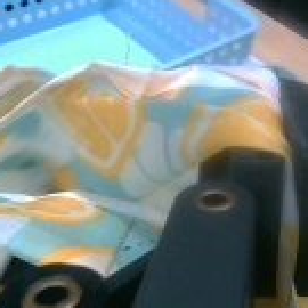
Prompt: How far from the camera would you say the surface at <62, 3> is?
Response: roughly 20.1 in

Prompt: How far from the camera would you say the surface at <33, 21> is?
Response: roughly 19.8 in

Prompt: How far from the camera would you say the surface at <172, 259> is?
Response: roughly 2.5 in

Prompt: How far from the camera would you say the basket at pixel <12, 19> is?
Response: roughly 19.3 in

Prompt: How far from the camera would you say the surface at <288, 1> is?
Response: roughly 58.6 in

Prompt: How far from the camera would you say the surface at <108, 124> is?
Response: roughly 5.3 in

